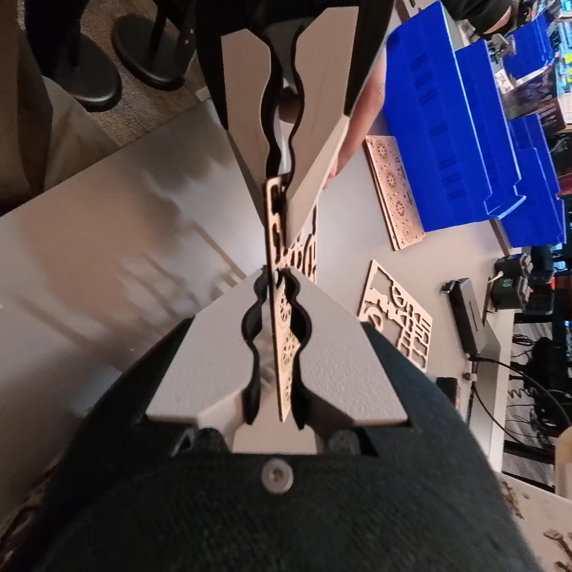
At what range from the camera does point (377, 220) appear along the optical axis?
0.373 metres

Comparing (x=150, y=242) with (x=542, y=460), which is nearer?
(x=150, y=242)

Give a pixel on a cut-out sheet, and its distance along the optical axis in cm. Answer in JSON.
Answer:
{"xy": [397, 315], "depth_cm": 36.3}

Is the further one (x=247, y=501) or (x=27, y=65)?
(x=27, y=65)

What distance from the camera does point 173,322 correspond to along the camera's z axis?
186mm

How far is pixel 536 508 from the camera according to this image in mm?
256

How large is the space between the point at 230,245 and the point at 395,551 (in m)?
0.209

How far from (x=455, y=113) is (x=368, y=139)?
0.368ft

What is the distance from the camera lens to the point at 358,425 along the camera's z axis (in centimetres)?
6.2

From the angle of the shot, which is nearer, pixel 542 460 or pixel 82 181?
pixel 82 181

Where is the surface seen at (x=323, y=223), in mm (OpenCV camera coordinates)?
(42, -70, 303)

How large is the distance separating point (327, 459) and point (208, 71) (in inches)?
6.60

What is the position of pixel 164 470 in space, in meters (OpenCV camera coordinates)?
(-0.023, 0.035, 0.049)

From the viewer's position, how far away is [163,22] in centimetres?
86.9

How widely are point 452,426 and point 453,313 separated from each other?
0.495m

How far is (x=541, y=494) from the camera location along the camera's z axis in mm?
260

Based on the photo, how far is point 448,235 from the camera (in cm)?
52.2

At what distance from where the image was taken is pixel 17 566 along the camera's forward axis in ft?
0.132
